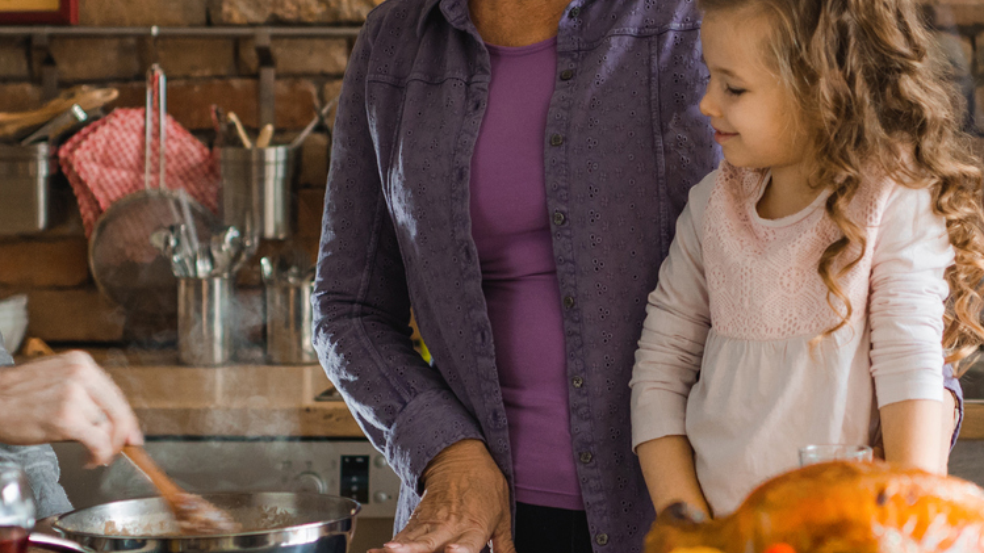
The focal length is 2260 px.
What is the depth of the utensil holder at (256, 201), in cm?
348.4
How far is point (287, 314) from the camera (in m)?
3.48
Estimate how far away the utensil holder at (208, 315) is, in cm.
344.9
